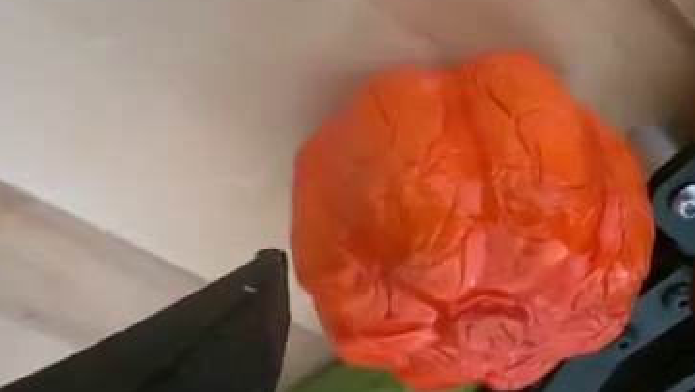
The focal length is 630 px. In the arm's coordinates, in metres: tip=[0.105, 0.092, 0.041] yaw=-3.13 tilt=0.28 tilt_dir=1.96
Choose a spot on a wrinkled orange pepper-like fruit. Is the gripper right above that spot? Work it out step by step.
Wrinkled orange pepper-like fruit: at (466, 219)
Going straight down, the gripper lands at: (495, 258)
Gap right in the image: about -0.005 m
Gap up in the image: about 0.007 m
Image right, in the arm's axes = (cos(yaw), sin(yaw)) = (cos(-3.13), sin(-3.13)) = (-1.000, -0.012)
Image up, in the arm's axes = (-sin(yaw), cos(yaw)) = (0.012, -1.000)
Move = gap right * image right + gap up * image up = -0.005 * (-1.000, -0.012) + 0.007 * (0.012, -1.000) = (0.005, -0.007) m
New position = tip + move = (0.105, 0.092) + (0.005, -0.007) = (0.110, 0.085) m
Distance to move = sqrt(0.005^2 + (-0.007)^2) = 0.009 m
Lined up (within 0.02 m)? 0.009 < 0.02, so yes
